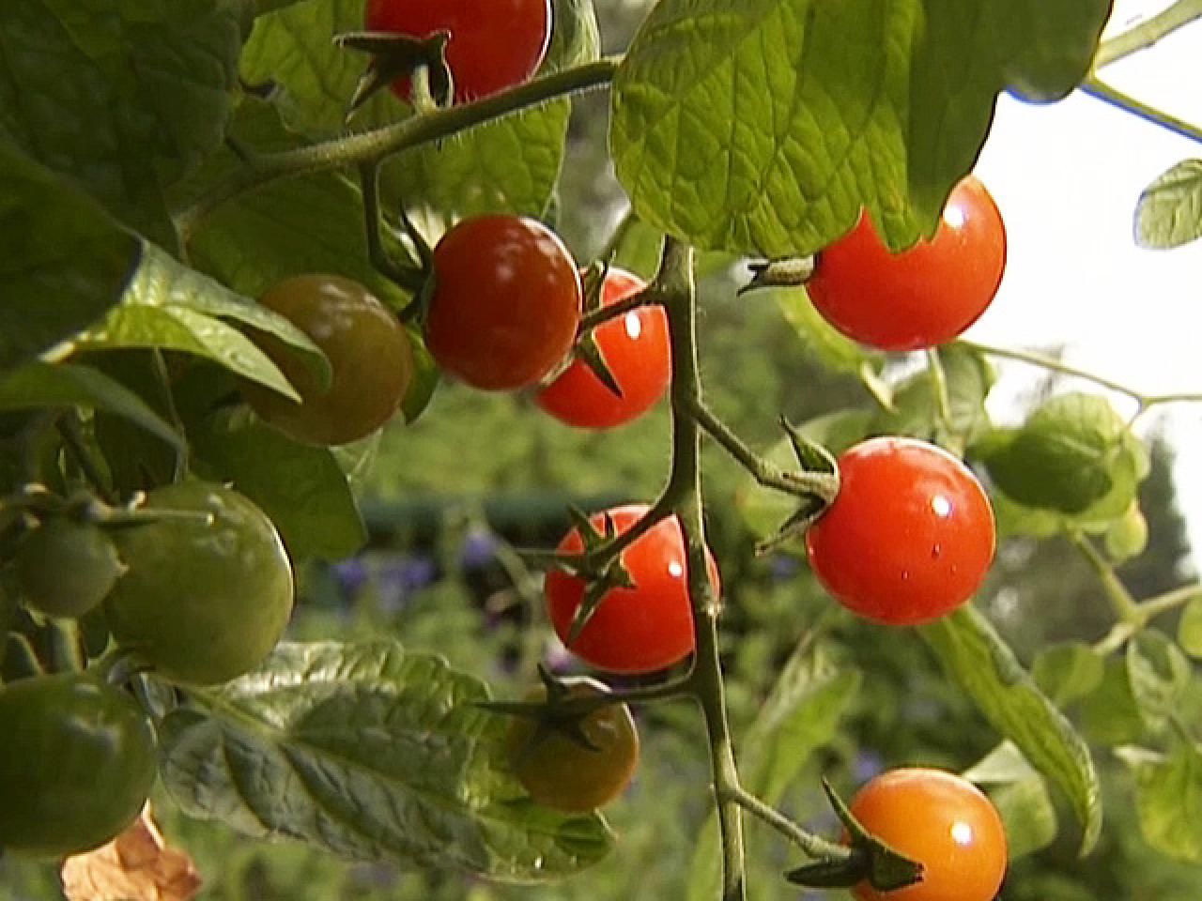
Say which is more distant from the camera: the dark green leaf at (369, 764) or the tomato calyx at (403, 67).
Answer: The dark green leaf.
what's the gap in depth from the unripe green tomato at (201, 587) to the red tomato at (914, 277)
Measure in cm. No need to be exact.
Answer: 9 cm.
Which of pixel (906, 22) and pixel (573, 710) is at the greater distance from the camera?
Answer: Pixel (573, 710).
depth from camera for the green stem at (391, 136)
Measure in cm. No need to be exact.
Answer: 36 cm.
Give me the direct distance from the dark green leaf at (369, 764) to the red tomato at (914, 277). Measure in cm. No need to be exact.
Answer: 11 cm.
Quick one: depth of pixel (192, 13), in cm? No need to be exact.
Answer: 33 cm.
